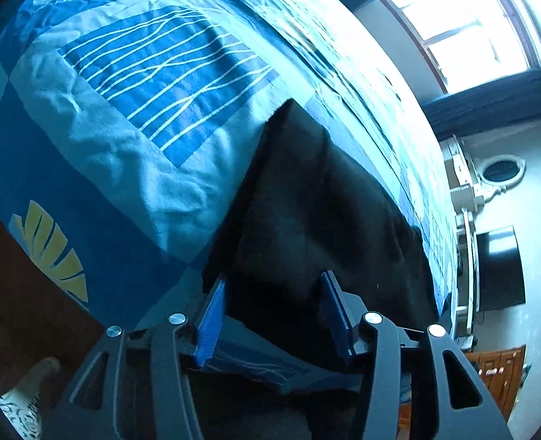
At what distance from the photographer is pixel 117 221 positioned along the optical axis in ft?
0.343

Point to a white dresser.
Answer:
[468,188]

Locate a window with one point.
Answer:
(464,30)

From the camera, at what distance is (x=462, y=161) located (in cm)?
188.2

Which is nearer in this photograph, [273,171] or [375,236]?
[273,171]

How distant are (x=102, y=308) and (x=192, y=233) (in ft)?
0.247

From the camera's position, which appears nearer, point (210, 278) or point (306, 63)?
point (210, 278)

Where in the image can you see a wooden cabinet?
(497, 370)

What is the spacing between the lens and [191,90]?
0.134 metres

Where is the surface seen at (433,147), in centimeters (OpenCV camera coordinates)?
(93.4, -41.8, 98.1)

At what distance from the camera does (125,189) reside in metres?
0.102

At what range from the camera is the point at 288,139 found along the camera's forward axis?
0.139m

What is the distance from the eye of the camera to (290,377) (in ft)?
0.686

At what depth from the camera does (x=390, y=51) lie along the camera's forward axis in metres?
1.924

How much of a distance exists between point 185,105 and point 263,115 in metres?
0.066

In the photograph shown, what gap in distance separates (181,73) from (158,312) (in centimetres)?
16.6

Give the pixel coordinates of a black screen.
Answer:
(500, 269)

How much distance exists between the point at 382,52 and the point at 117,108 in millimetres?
1409

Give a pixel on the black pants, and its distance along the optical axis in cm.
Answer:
[313, 203], 14.1 cm

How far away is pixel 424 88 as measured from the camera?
6.855ft

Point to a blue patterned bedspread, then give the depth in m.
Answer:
(132, 131), 0.103 m

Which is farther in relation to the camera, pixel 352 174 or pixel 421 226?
pixel 421 226

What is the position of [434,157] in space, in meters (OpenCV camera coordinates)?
(0.841, -0.324, 0.885)
